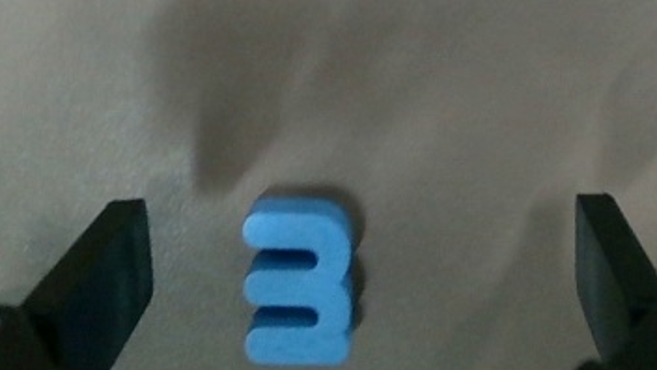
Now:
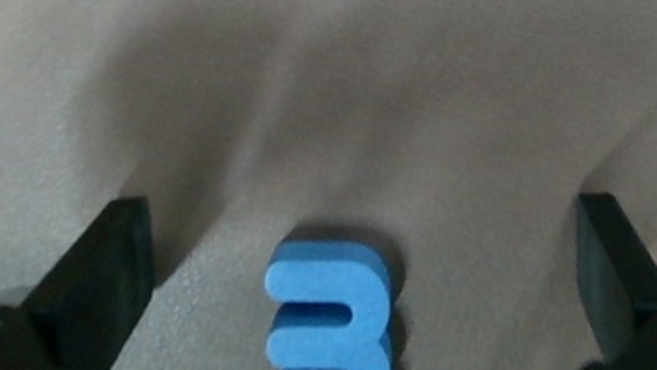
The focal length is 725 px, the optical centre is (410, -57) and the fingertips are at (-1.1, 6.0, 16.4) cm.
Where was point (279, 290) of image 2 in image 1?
[255, 238]
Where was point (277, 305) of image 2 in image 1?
[254, 252]
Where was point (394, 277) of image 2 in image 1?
[355, 229]
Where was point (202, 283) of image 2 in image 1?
[189, 233]
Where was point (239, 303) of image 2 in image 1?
[221, 251]
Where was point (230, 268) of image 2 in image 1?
[213, 220]
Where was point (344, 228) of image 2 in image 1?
[315, 188]
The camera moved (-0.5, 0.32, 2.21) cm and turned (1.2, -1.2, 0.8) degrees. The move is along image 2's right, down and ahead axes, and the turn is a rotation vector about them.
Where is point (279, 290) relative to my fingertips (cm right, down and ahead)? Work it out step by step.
Match in image 1: (255, 238)
Lens distortion: small
With the camera's turn undone = (255, 238) rotated by (-1.2, 1.2, -0.8) degrees = (274, 257)
Shift in y = 257 − 290 = -33 px
Pixels from centre = 257 − (-57) = 314 px
Depth = (focal length × move down − pixels from centre × move ahead) / shift = (725 × 0.32 − 314 × 2.21) / (-33) = (232 − 693.94) / (-33) = -461.94 / (-33) = 14.0 cm
Right of the camera = (x − centre x) × depth / focal length = (279 − 410) × 14.0 / 725 = -2.5 cm
Down from the camera = (y − centre y) × depth / focal length = (290 − (-57)) × 14.0 / 725 = 6.7 cm
From the fingertips = (right, down, depth) − fingertips = (-2.5, 6.7, 14.0) − (-1.1, 6.0, 16.4) = (-1.4, 0.7, -2.4) cm
Would the fingertips close on that exact spot? yes
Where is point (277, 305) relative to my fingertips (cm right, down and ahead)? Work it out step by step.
Match in image 1: (254, 252)
Lens distortion: small
With the camera's turn undone = (254, 252) rotated by (-1.2, 1.2, -0.8) degrees = (273, 271)
Shift in y = 271 − 305 = -34 px
Pixels from centre = 271 − (-57) = 328 px
Depth = (focal length × move down − pixels from centre × move ahead) / shift = (725 × 0.32 − 328 × 2.21) / (-34) = (232 − 724.88) / (-34) = -492.88 / (-34) = 14.5 cm
Right of the camera = (x − centre x) × depth / focal length = (277 − 410) × 14.5 / 725 = -2.7 cm
Down from the camera = (y − centre y) × depth / focal length = (305 − (-57)) × 14.5 / 725 = 7.2 cm
From the fingertips = (right, down, depth) − fingertips = (-2.7, 7.2, 14.5) − (-1.1, 6.0, 16.4) = (-1.6, 1.2, -1.9) cm
Would the fingertips close on that exact spot? maybe
